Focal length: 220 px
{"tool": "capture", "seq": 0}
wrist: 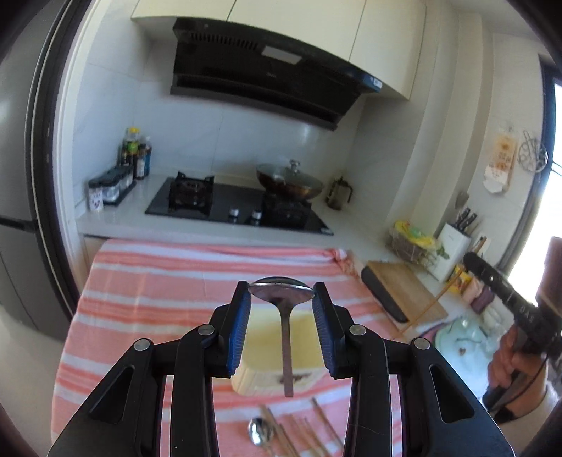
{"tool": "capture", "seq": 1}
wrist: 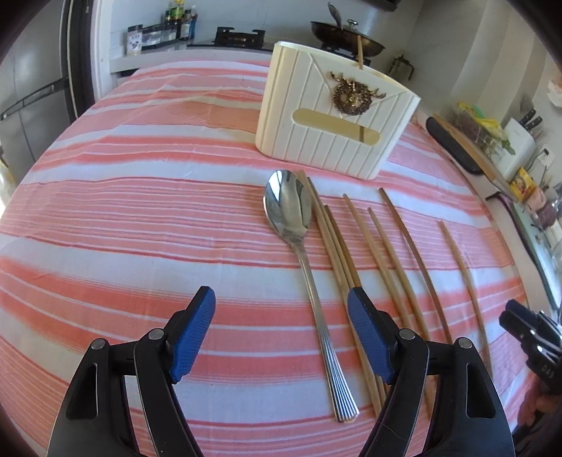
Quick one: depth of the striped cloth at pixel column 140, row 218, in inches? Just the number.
6.0
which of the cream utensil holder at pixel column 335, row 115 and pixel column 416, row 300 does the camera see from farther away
cream utensil holder at pixel column 335, row 115
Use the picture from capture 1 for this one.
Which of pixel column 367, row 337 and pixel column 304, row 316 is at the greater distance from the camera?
pixel column 304, row 316
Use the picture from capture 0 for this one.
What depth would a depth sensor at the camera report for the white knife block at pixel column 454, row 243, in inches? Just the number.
29.7
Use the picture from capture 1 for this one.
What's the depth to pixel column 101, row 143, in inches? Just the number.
7.7
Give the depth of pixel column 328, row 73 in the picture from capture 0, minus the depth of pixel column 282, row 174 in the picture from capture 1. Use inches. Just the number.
23.0
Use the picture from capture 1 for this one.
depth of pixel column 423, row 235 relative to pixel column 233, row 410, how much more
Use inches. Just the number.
5.1
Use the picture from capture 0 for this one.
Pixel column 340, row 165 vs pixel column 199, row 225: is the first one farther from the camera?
Yes
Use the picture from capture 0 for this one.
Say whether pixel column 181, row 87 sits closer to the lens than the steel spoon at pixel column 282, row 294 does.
No
